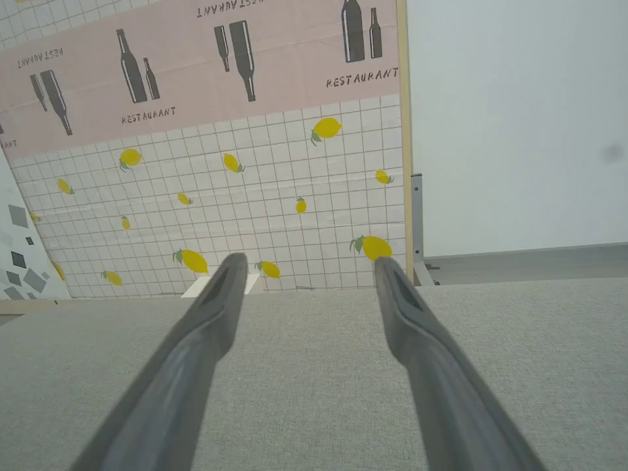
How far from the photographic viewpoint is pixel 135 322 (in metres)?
0.45

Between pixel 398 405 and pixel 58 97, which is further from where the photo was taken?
pixel 58 97

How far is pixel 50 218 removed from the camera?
1.06 m

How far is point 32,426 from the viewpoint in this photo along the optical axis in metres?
0.29

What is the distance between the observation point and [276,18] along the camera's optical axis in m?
0.76

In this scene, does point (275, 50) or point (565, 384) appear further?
point (275, 50)

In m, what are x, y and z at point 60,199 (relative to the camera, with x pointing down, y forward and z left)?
(-0.121, 1.025, 0.846)

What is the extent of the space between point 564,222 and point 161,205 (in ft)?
4.09

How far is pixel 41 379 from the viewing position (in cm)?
35.2

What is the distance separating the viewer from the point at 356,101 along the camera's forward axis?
807mm

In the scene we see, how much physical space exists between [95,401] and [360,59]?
818 mm

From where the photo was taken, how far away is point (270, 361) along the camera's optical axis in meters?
0.33

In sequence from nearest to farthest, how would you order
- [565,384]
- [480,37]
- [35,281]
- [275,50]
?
[565,384]
[275,50]
[480,37]
[35,281]

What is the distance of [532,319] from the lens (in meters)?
0.35

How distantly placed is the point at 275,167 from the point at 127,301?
1.694ft

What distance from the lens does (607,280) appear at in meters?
0.42

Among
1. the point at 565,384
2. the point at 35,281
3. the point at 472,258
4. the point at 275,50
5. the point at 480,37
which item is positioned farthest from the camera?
the point at 35,281

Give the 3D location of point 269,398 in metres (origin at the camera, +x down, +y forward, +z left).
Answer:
(0.146, 0.286, 0.040)

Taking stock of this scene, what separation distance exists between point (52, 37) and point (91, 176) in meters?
0.39

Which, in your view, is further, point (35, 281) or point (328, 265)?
point (35, 281)

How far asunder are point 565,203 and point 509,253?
21.5 cm

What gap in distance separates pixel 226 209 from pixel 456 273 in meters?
0.79

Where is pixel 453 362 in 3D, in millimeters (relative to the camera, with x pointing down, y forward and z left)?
(28, 73, -31)
